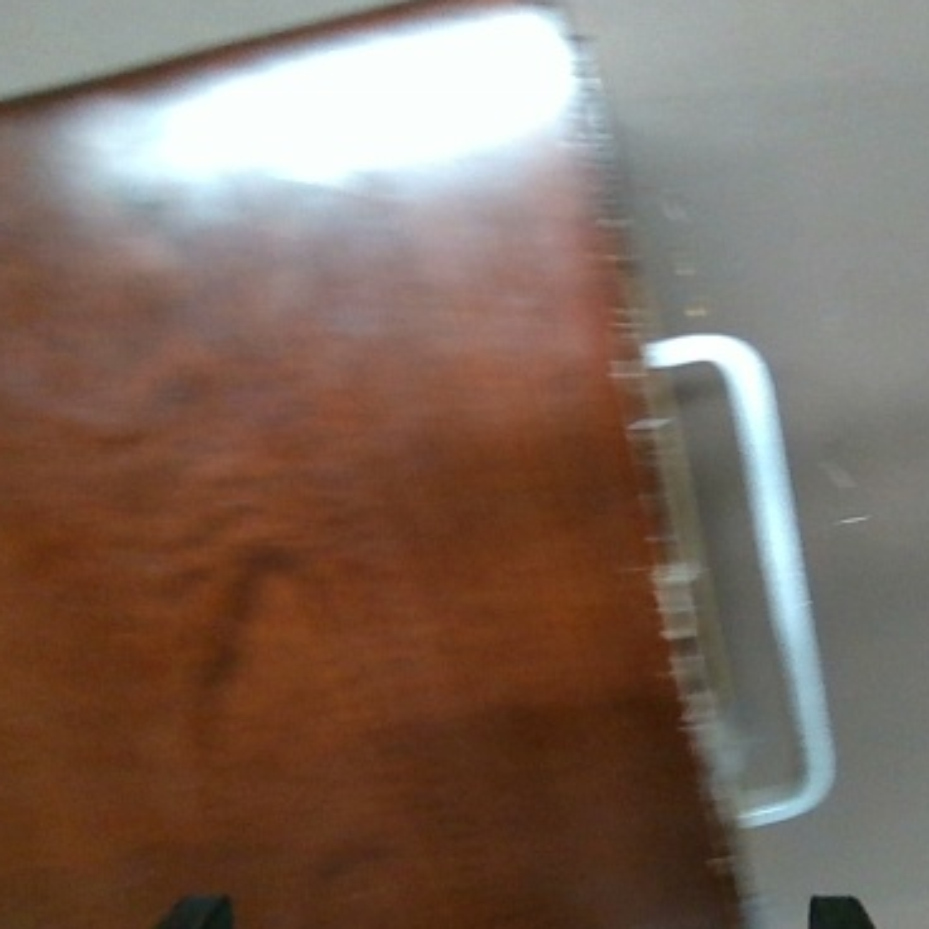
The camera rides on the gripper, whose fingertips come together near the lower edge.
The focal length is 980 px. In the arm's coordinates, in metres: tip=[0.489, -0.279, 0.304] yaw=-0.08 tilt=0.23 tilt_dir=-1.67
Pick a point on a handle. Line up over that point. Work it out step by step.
Handle: pixel (745, 377)
Where the gripper would land: (544, 668)
Error right in the image ≈ 0.085 m
Error up in the image ≈ 0.044 m
Image right, in the arm's axes = (cos(yaw), sin(yaw)) = (cos(-0.08), sin(-0.08)) = (0.997, -0.080)
Image up, in the arm's axes = (-sin(yaw), cos(yaw)) = (0.080, 0.997)
Move = error right * image right + error up * image up = 0.085 * (0.997, -0.080) + 0.044 * (0.080, 0.997) = (0.088, 0.037) m
New position = tip + move = (0.489, -0.279) + (0.088, 0.037) = (0.577, -0.242) m
Length of the move = sqrt(0.088^2 + 0.037^2) = 0.095 m
Lined up to begin with (within 0.02 m)? 0.095 >= 0.02, so no
